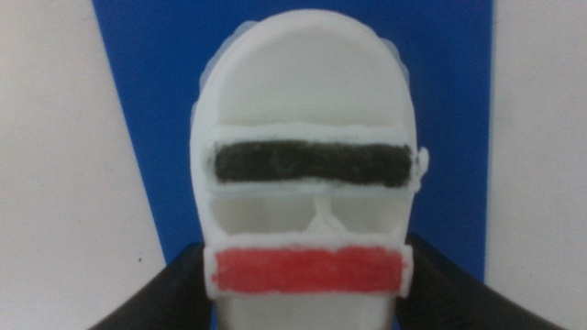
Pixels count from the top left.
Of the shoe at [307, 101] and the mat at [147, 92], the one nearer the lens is the shoe.
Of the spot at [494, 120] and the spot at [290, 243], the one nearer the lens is the spot at [290, 243].
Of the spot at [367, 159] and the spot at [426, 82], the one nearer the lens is the spot at [367, 159].
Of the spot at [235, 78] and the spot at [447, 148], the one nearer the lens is the spot at [235, 78].
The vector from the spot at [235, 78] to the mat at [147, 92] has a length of 3.5 centimeters.
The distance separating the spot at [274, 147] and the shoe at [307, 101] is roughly 1.3 centimeters.
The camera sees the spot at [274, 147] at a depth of 8.7 centimeters.
